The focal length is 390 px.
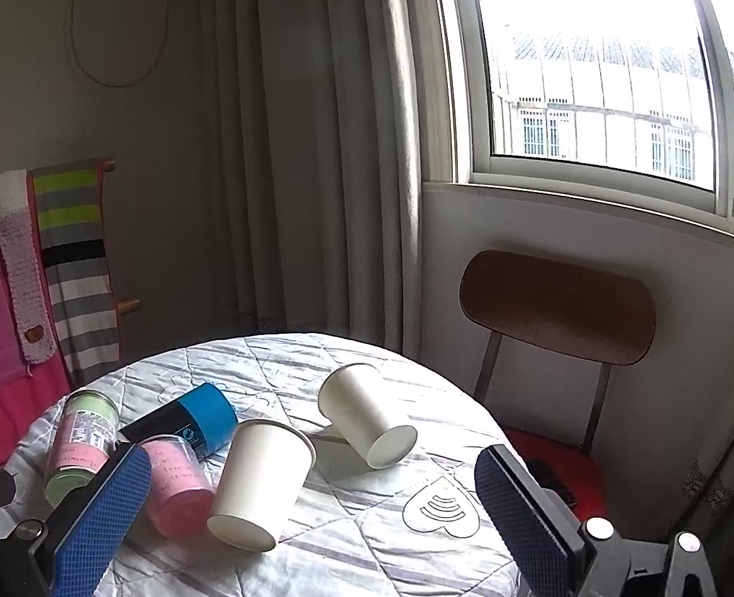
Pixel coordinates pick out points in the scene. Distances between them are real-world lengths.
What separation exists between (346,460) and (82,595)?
1.008 feet

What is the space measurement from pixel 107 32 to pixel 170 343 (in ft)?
4.446

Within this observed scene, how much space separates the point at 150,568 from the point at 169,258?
1.398 metres

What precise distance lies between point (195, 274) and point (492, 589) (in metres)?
1.550

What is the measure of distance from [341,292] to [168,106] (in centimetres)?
106.7

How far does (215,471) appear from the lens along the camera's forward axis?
0.318 m

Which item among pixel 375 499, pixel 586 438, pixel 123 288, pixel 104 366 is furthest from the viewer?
pixel 123 288

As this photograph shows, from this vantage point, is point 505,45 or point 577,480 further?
point 505,45

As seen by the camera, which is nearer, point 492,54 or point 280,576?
point 280,576

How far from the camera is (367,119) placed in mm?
893

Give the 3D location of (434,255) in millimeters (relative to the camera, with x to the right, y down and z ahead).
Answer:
(175, -111, 996)

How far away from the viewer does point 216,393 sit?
0.347 m

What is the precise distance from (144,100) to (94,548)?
1.638 metres

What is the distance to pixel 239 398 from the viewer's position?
1.432ft

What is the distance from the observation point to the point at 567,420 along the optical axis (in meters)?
0.814

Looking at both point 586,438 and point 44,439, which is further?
point 586,438

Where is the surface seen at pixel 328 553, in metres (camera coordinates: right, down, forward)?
(-0.022, 0.184, 0.237)

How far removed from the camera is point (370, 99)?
2.866 feet

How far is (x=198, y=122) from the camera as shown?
4.615 feet

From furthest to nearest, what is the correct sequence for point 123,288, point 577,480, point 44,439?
point 123,288
point 577,480
point 44,439

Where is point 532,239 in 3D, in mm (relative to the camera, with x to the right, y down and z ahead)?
(384, -141, 835)

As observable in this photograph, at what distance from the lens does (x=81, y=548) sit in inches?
2.14

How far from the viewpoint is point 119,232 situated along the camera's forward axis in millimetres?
1223
